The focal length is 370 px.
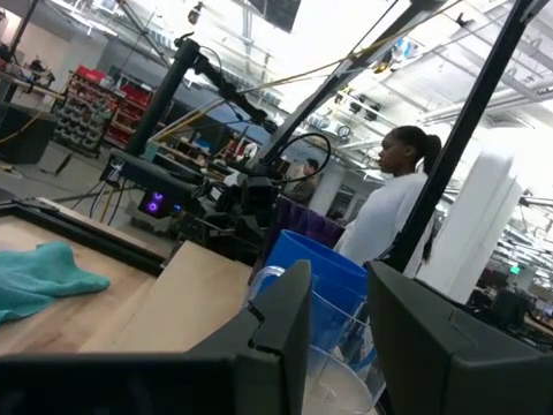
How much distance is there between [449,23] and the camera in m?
3.81

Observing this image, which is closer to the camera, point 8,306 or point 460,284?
point 8,306

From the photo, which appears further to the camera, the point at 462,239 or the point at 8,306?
the point at 462,239

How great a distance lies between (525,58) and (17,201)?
171.75 inches

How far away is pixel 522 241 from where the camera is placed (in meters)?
5.46

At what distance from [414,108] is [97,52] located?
15.517ft

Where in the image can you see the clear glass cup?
[331, 345]

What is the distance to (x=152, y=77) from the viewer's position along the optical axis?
18.449 ft

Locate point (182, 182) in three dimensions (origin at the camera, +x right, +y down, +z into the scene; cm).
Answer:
(-29.0, -7.7, 119.4)

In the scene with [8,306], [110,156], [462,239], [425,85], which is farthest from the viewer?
[425,85]

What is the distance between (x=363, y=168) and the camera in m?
5.68

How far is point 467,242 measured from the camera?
13.741 feet

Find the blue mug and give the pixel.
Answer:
(320, 271)

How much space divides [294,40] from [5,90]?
380.0 centimetres

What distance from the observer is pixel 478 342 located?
58mm

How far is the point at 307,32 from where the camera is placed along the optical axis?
5135mm

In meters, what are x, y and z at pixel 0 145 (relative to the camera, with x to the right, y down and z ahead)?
(-3.218, -0.721, 4.607)

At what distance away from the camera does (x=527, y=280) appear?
5.37 metres

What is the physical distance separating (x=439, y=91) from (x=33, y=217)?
17.665 ft
